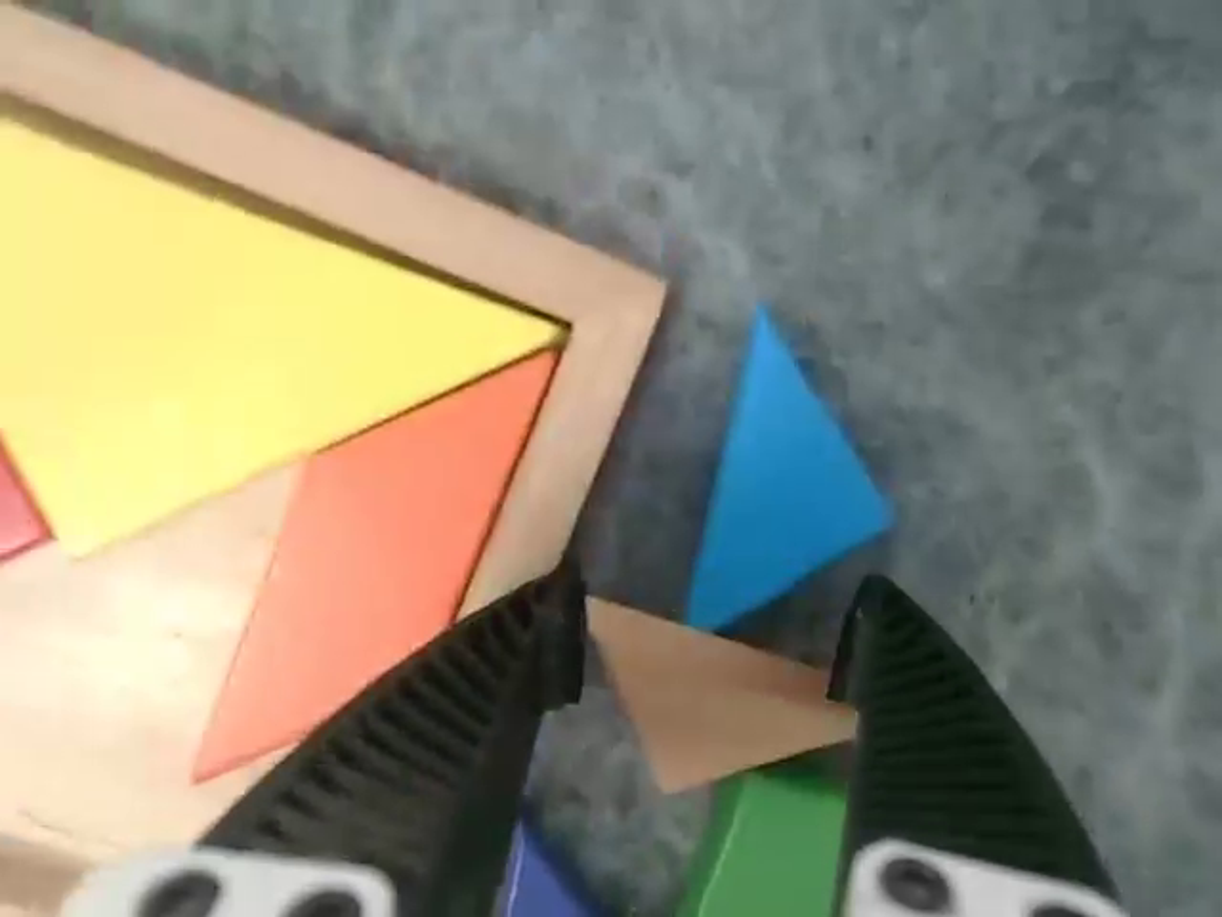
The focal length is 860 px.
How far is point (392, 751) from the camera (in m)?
0.089
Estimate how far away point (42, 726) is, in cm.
12.6
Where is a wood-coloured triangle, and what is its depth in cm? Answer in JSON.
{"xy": [716, 696], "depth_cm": 11.9}
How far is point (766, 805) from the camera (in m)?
0.126
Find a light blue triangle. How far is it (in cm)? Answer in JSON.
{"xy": [781, 478], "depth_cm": 11.8}
